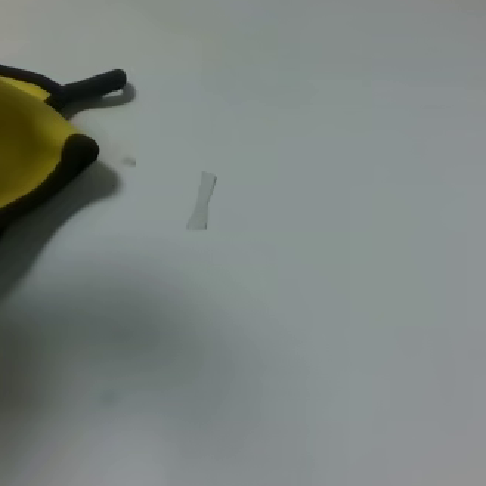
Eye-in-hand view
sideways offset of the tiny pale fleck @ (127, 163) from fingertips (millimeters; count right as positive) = -33
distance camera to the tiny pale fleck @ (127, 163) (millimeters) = 506
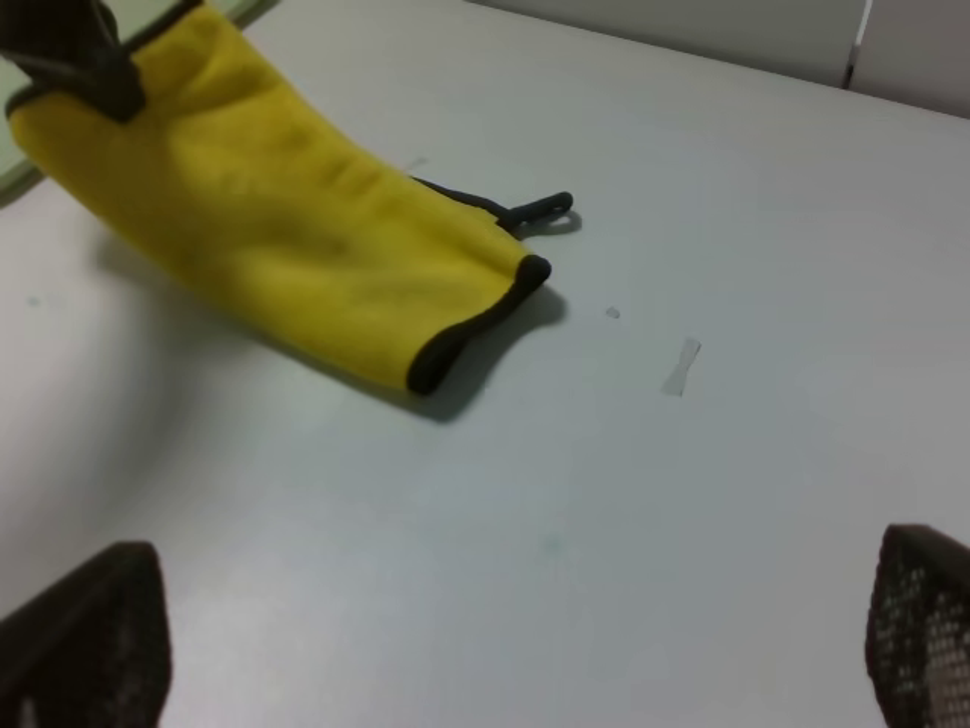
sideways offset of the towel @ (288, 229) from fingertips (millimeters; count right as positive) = -108
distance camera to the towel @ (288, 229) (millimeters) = 495
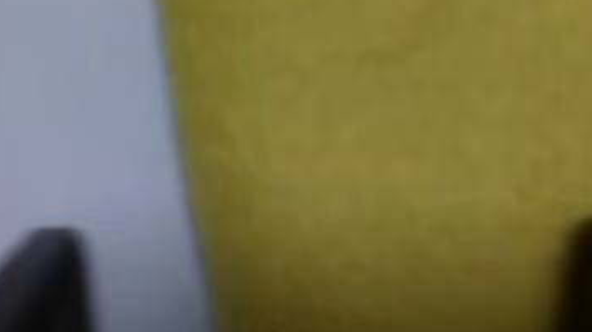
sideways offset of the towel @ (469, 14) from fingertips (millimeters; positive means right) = 14
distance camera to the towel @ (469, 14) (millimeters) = 102
